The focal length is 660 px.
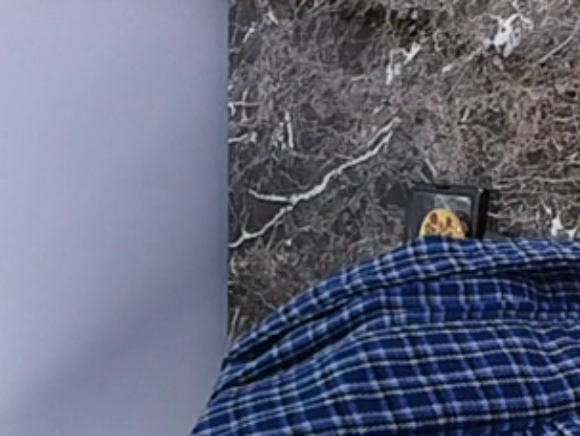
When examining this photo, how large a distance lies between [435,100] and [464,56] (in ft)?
0.13

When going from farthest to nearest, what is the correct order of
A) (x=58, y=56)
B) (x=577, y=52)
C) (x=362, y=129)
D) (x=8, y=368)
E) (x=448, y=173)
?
1. (x=58, y=56)
2. (x=8, y=368)
3. (x=362, y=129)
4. (x=448, y=173)
5. (x=577, y=52)

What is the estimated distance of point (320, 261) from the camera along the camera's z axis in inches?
22.33

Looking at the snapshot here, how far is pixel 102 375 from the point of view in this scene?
0.66 meters

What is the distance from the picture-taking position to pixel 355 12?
0.55 metres

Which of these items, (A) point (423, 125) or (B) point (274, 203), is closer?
(A) point (423, 125)

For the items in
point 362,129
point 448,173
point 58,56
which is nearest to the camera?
point 448,173

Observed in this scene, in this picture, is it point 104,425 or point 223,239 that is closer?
point 104,425

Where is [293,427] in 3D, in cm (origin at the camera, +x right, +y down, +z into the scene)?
(0.1, 3.7, 11.2)

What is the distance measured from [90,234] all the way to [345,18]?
0.34m

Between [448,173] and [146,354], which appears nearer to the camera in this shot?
[448,173]

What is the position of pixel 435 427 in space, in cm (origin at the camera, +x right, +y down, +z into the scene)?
(2.8, 3.9, 11.6)

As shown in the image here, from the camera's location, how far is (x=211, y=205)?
0.75 meters

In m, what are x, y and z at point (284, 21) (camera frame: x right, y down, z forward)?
(-0.004, -0.200, 0.650)

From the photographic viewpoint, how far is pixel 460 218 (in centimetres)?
41.7

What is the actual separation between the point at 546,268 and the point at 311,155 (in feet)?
1.45

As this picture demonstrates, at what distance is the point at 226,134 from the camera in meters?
0.74

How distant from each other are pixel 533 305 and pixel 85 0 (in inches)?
26.84

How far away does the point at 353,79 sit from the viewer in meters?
0.54

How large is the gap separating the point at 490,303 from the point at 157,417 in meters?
0.60

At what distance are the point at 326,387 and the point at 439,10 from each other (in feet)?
1.30

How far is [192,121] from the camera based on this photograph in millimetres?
750

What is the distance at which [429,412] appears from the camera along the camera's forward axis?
0.389ft
